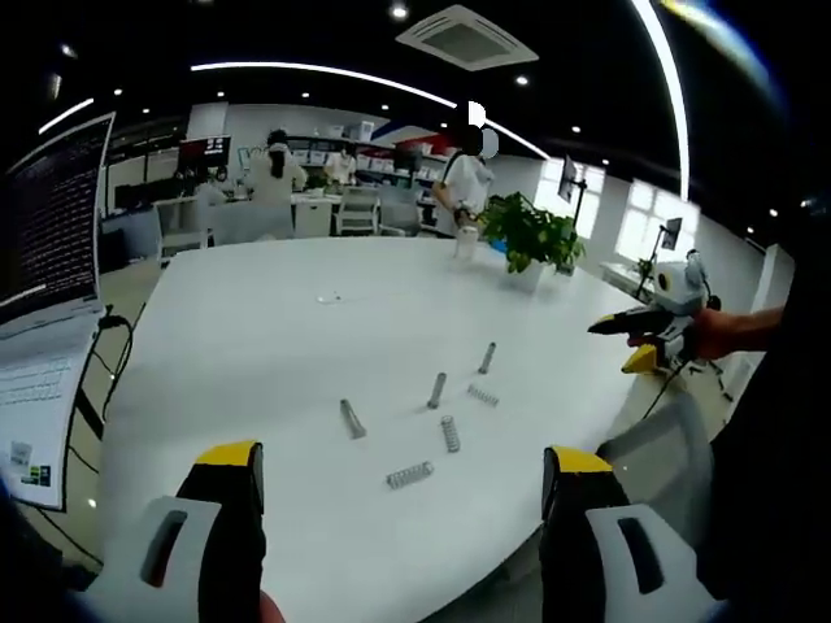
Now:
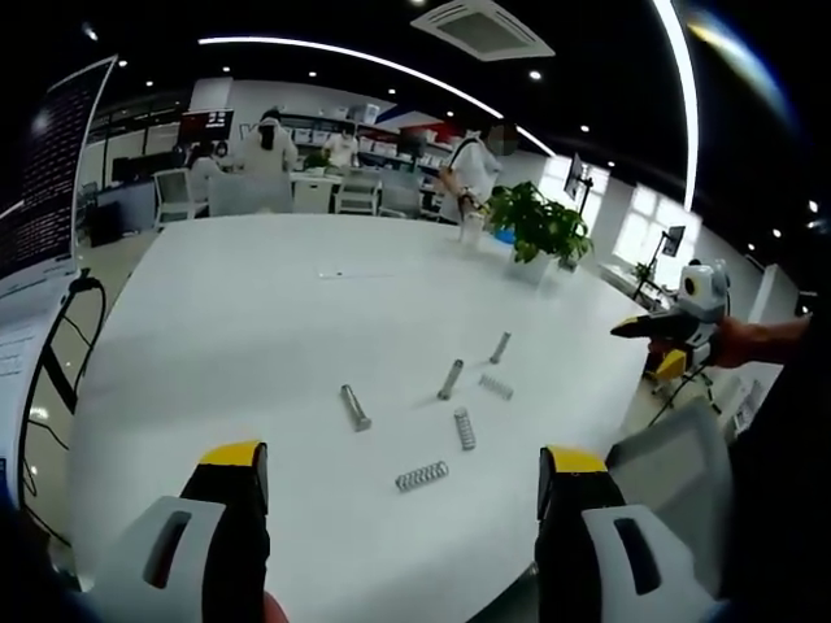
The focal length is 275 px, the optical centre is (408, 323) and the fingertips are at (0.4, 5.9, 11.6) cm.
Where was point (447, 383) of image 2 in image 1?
[434, 394]
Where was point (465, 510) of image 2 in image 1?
[450, 505]
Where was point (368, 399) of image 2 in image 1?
[363, 411]
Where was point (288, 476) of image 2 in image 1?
[290, 485]
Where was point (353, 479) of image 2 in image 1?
[350, 480]
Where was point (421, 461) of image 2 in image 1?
[409, 462]
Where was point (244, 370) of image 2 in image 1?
[252, 391]
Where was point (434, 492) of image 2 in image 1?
[421, 489]
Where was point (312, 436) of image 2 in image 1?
[313, 445]
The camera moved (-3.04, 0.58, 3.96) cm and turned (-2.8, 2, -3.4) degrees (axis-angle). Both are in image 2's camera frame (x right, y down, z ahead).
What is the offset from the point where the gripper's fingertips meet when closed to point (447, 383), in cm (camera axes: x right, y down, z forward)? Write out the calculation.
Same point in image 1: (434, 394)
Lens distortion: small
Without the rotation = (434, 394) rotated by (2.8, -2, 3.4) degrees = (420, 381)
Shift in x = 420 - 447 = -27 px
Pixels from centre = 420 - 408 = 12 px
Depth = (focal length * move right - pixels from centre * move ahead) / shift = (275 * (-3.04) - 12 * 3.96) / (-27) = (-836 - 47.52) / (-27) = -883.52 / (-27) = 32.7 cm
Right of the camera ~ 4.8 cm
Down from the camera ~ 7.3 cm
Offset = (right, down, depth) - fingertips = (4.8, 7.3, 32.7) - (0.4, 5.9, 11.6) = (4.4, 1.4, 21.1) cm
Between the fingers? no
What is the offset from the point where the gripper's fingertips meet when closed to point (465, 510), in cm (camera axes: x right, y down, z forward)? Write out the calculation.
Same point in image 1: (450, 505)
Lens distortion: too large to triangulate
Depth ~ 21.1 cm
Right of the camera ~ 5.4 cm
Down from the camera ~ 17.6 cm
Offset = (right, down, depth) - fingertips = (5.4, 17.6, 21.1) - (0.4, 5.9, 11.6) = (5.0, 11.7, 9.5) cm
Between the fingers? no
